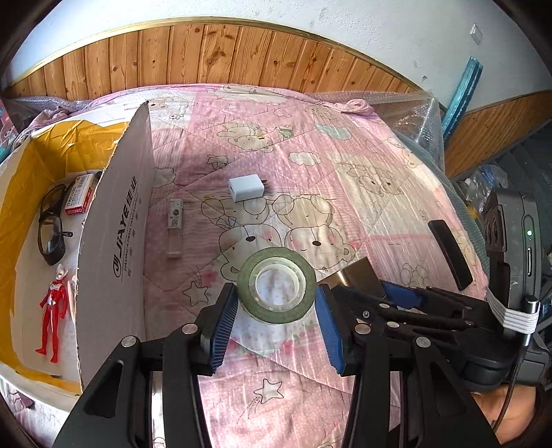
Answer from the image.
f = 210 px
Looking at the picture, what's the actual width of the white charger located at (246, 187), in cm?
4.9 centimetres
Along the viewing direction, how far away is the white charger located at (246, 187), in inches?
11.1 inches
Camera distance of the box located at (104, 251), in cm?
11.0 centimetres
